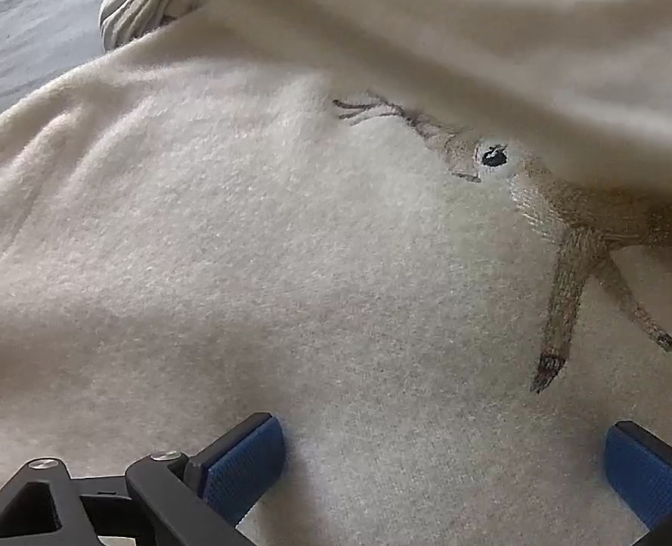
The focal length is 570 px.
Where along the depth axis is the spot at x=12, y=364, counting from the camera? It's about 17.1 centimetres away.
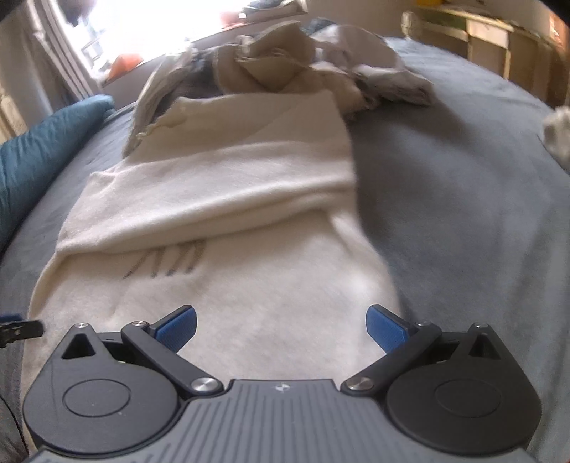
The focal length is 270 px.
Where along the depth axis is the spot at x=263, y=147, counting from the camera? It's about 29.3 centimetres away.
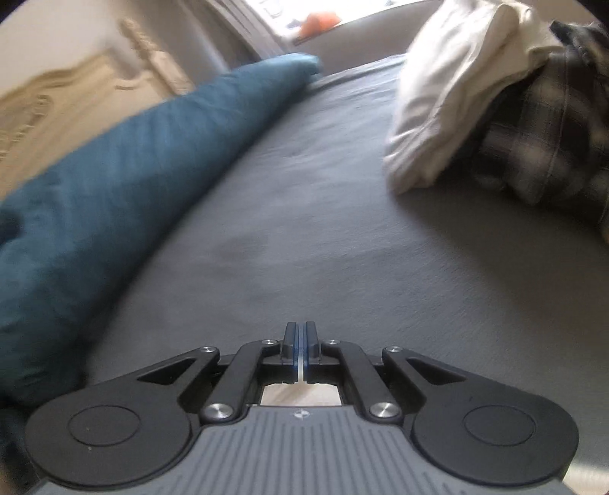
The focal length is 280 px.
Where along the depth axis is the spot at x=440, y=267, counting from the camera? It's about 19.1 centimetres away.
